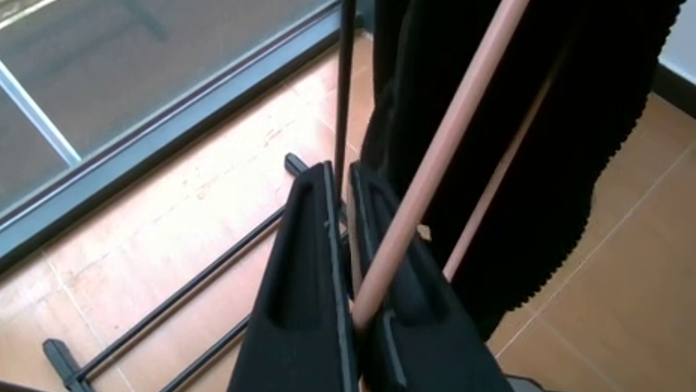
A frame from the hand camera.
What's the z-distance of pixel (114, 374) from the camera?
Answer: About 41.7 in from the camera.
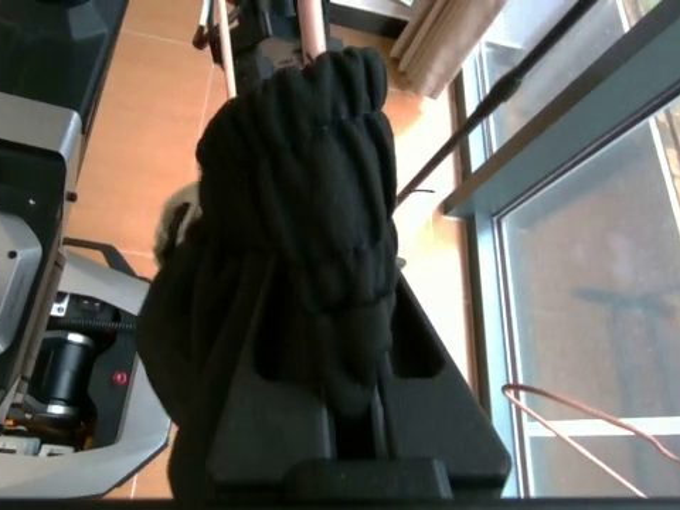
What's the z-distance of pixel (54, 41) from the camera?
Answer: About 17.5 in from the camera.
